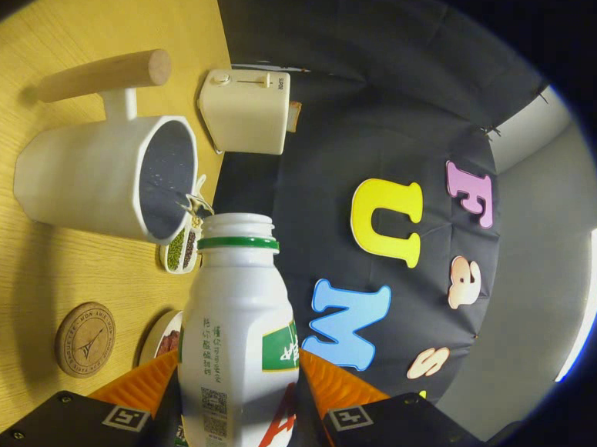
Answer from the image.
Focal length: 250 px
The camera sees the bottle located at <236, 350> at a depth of 3.2 in.
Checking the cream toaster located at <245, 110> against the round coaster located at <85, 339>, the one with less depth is the round coaster.
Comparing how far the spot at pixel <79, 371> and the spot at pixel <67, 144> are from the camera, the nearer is the spot at pixel <67, 144>.
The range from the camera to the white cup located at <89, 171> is 3.4 in.
